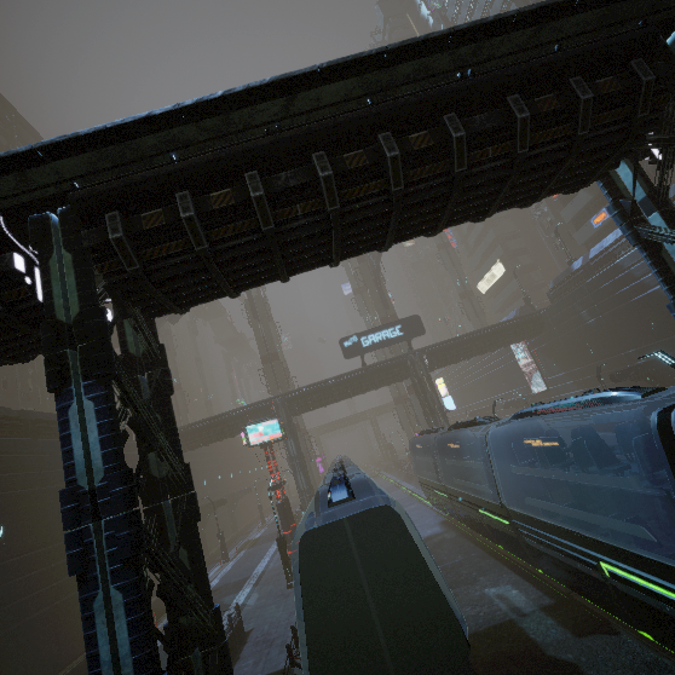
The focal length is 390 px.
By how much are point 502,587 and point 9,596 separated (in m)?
22.0

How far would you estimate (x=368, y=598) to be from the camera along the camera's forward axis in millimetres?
6984

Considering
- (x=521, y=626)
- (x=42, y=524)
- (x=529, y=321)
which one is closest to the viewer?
(x=521, y=626)

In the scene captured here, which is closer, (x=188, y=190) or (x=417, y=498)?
(x=188, y=190)

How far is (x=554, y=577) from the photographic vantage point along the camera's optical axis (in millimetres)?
12582

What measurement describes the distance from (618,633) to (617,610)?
2.30 meters

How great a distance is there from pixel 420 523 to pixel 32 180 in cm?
3064

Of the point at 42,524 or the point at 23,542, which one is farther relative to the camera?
the point at 42,524

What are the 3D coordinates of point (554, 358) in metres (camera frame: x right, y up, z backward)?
(21.15, -2.05, -38.57)

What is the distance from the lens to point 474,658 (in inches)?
466

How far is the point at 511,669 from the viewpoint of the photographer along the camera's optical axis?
429 inches

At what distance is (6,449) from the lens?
19.9m

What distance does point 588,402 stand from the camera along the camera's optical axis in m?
9.64

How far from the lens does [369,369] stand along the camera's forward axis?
126ft

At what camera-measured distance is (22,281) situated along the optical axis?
7.03 meters

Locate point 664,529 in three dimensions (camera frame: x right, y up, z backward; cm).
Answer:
(776, -455, -948)

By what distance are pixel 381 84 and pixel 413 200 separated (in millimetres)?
2254

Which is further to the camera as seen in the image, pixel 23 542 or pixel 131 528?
pixel 23 542

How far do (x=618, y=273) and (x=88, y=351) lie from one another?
3264 cm

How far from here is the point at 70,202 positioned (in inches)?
273

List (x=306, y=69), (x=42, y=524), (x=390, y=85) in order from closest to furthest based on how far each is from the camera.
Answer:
1. (x=306, y=69)
2. (x=390, y=85)
3. (x=42, y=524)

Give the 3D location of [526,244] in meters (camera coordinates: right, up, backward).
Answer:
(29.84, 14.68, -62.25)

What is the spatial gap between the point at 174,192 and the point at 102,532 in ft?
19.9
